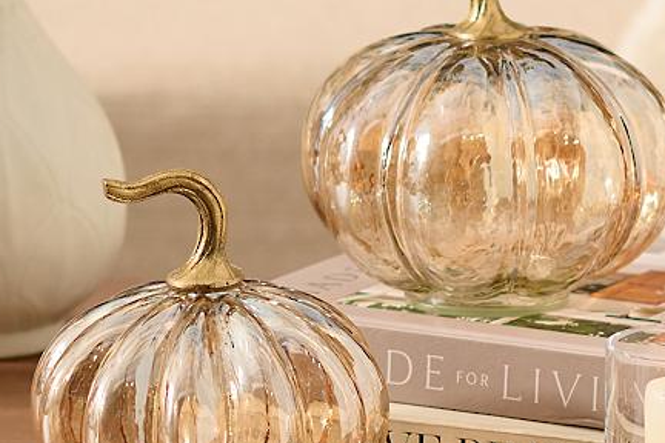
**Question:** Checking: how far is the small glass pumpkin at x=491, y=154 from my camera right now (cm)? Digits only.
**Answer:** 115.7

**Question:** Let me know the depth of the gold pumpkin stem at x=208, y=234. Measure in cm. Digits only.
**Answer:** 106.3

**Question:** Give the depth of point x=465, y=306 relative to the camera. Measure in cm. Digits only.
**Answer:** 119.9

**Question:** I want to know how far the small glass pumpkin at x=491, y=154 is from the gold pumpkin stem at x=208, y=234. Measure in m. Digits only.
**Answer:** 0.145

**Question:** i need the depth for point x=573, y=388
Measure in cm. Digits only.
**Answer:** 112.8

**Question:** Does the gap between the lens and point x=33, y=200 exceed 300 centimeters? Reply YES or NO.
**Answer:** NO

